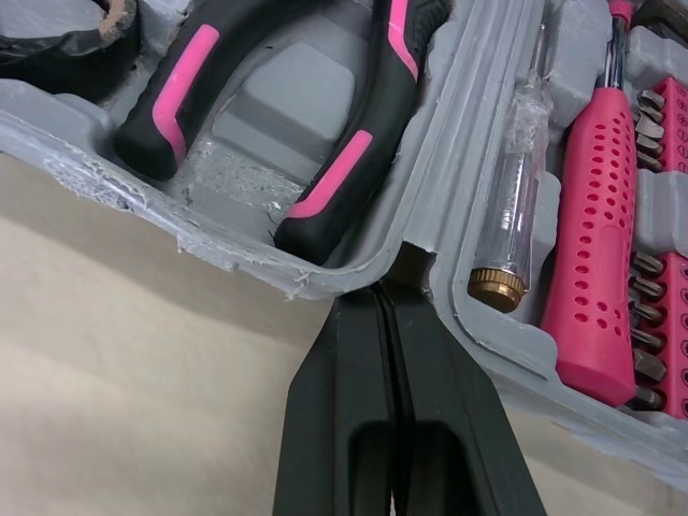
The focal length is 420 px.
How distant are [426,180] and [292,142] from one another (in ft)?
0.112

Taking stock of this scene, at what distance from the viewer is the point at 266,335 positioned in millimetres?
97

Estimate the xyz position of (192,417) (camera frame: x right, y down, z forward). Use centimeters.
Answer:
(-3.2, 3.4, 8.9)

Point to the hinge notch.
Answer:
[403, 264]

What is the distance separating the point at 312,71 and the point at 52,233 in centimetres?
7.0

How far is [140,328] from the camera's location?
91 mm

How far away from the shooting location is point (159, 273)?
9.4cm

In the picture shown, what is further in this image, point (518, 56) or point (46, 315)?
point (518, 56)

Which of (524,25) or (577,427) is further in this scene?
(524,25)

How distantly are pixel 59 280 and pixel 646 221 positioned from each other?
15.2 centimetres

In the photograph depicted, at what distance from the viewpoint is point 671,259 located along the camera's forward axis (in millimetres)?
116

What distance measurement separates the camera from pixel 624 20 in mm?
155

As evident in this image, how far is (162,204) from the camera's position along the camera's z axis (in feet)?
0.234

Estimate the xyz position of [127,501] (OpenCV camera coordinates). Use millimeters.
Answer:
(-42, 47, 81)

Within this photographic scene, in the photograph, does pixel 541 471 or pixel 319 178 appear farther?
pixel 541 471

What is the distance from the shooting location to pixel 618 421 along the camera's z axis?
91 mm

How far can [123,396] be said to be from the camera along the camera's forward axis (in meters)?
0.086

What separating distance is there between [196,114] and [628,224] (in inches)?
4.36
